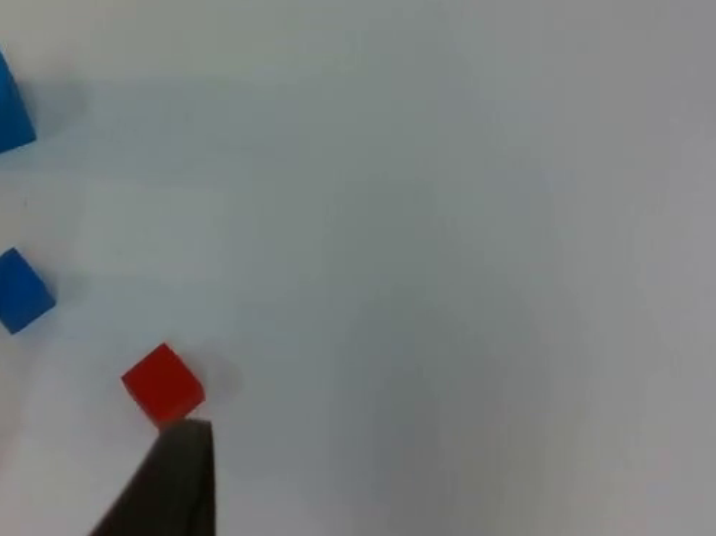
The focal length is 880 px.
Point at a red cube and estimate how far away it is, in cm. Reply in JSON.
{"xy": [163, 381], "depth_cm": 43.7}
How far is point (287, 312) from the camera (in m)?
0.478
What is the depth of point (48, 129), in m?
0.540
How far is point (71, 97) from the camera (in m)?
0.550
